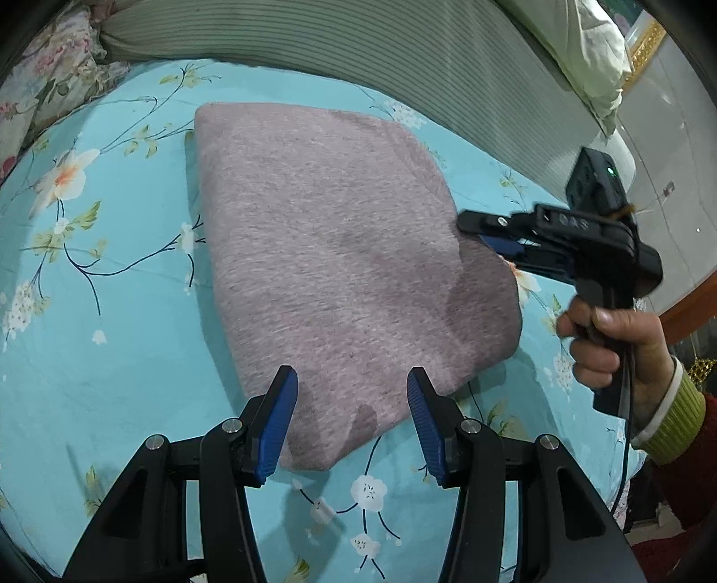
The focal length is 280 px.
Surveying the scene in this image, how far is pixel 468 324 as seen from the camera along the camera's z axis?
0.187 metres

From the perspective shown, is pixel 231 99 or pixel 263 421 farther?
pixel 231 99

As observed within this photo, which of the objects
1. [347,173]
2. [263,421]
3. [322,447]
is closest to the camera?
[263,421]

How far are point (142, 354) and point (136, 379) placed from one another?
17mm

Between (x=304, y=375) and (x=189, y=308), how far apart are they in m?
0.093

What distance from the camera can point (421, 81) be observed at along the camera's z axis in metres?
0.322

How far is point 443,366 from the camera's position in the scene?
17.3cm

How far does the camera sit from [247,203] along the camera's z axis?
0.164m

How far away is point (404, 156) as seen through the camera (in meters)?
0.249

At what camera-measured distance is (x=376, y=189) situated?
20.8 cm

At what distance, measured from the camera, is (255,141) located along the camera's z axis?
185mm

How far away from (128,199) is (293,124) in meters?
0.163

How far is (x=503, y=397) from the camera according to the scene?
0.745ft

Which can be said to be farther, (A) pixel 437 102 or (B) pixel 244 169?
(A) pixel 437 102

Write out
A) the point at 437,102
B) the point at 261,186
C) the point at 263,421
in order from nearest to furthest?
the point at 263,421 < the point at 261,186 < the point at 437,102

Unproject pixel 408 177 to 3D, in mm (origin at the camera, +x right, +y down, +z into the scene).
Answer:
(53, -108, 232)

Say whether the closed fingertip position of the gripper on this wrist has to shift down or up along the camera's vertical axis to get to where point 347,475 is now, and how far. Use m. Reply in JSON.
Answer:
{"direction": "down", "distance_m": 0.083}

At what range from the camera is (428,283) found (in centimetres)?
18.7

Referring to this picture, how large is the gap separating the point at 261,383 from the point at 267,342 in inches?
0.89

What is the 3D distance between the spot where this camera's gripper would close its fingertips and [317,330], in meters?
0.031

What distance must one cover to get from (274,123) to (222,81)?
0.173 metres

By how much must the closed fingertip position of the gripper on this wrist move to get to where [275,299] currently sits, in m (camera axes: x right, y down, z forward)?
(-0.041, -0.032, 0.017)

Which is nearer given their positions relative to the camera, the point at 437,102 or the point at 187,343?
the point at 187,343

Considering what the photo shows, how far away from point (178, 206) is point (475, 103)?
0.458m

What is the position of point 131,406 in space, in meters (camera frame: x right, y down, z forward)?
(-0.137, 0.069, 0.119)

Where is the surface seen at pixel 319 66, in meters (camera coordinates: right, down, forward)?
(-0.048, -0.342, 0.304)

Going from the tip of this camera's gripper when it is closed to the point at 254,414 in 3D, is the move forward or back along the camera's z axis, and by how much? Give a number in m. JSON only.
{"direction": "back", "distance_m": 0.051}
